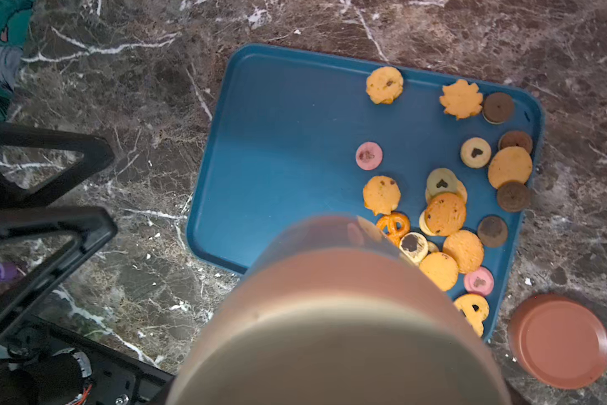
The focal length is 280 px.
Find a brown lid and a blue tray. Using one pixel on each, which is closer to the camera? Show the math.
Brown lid: at (558, 340), depth ≈ 27.6 cm
Blue tray: at (284, 142), depth ≈ 35.6 cm
Compare the depths: 27.6 < 35.6
Answer: brown lid
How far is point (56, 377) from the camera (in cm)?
34.2
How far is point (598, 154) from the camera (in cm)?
29.5
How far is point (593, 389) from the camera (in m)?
0.283
